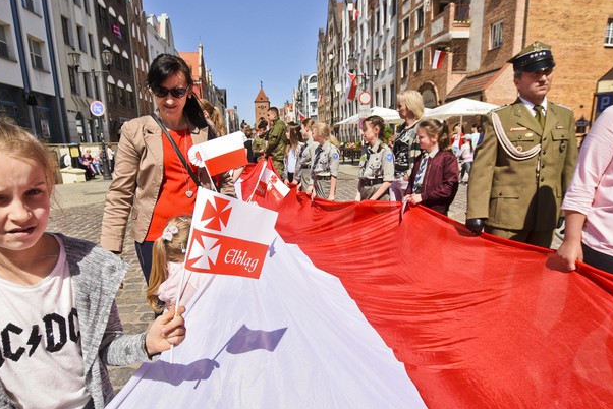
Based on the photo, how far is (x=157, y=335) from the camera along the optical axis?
136 centimetres

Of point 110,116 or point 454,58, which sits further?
point 110,116

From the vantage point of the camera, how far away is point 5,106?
752 inches

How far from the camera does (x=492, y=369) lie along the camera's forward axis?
2224 millimetres

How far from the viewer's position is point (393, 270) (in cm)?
380

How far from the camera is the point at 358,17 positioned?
1756 inches

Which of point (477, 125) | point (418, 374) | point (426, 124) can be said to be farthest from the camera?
point (477, 125)

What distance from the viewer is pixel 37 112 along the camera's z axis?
831 inches

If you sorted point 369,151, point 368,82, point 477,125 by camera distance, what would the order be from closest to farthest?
point 369,151
point 477,125
point 368,82

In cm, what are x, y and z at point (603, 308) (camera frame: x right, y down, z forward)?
(151, 54, 208)

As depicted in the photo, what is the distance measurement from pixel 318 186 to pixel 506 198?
4484 mm

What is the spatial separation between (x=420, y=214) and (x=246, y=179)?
612 centimetres

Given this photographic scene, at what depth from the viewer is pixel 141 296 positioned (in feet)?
14.9

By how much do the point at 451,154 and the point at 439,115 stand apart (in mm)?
13794

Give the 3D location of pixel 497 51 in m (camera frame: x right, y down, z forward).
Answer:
(9.85, -7.91, 21.58)

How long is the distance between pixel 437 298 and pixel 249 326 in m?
1.43

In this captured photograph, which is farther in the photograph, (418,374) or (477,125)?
(477,125)

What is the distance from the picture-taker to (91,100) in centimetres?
2795

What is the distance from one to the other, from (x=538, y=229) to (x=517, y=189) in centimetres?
35

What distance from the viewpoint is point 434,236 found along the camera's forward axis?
3585mm

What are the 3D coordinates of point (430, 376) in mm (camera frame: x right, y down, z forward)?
(727, 1025, 2320)

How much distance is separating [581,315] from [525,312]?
0.29 m

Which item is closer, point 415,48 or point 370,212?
point 370,212
